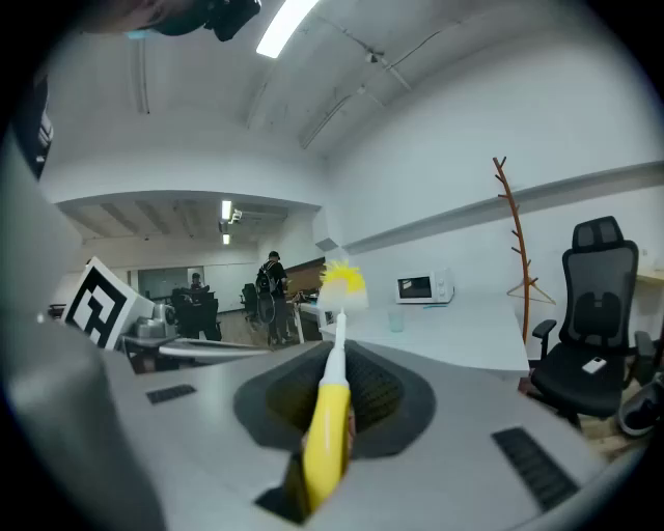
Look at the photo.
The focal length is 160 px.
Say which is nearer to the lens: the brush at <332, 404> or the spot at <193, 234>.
The brush at <332, 404>.
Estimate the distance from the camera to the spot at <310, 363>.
Approximately 0.08 metres.
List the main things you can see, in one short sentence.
I can see a yellow and white brush, a microwave, a white table, a black office chair, a wooden coat rack, a black and white marker and people in the background.
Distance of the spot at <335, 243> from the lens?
Approximately 2.14 metres.
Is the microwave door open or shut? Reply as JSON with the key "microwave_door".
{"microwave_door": "shut"}
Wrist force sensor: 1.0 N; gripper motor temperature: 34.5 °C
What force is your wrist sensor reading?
1.0 N
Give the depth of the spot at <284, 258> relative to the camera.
Approximately 3.96 metres.
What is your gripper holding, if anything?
a yellow and white brush
